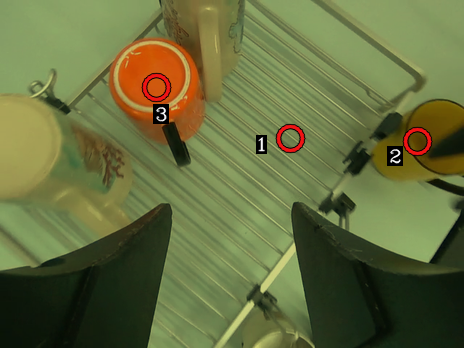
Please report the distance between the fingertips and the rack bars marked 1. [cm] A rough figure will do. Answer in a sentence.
It's 26 cm.
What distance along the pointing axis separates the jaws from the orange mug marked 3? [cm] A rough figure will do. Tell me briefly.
About 15 cm along the axis.
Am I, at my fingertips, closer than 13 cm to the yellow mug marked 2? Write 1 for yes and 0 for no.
0
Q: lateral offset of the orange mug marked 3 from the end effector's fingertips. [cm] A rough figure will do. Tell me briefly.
Looks like 7 cm left.
